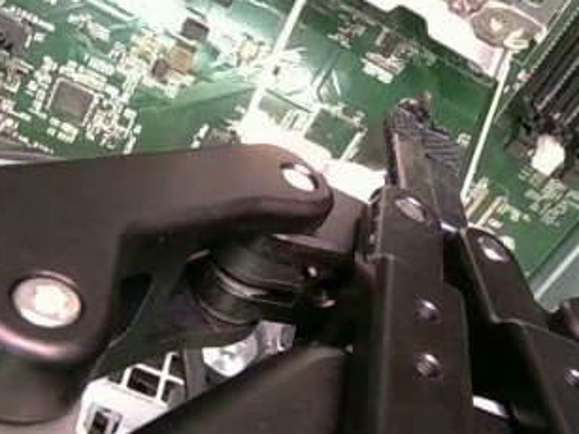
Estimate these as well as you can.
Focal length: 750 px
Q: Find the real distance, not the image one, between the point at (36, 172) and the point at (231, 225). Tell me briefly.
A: The distance separating the point at (36, 172) and the point at (231, 225) is roughly 2.7 centimetres.
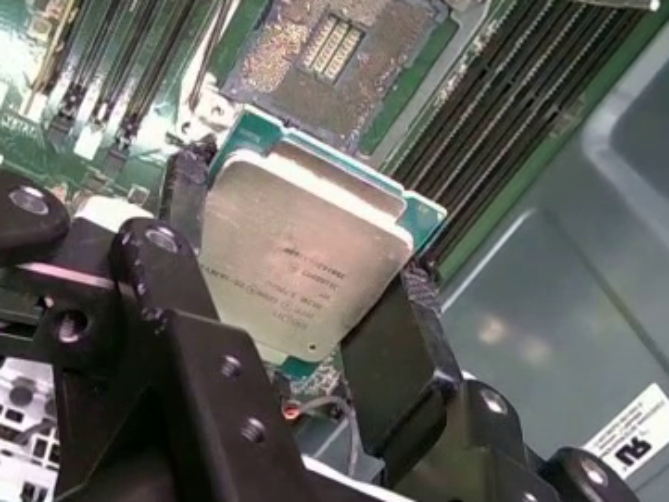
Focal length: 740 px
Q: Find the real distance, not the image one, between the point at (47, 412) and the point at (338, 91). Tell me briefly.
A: The distance separating the point at (47, 412) and the point at (338, 91) is roughly 19.7 centimetres.
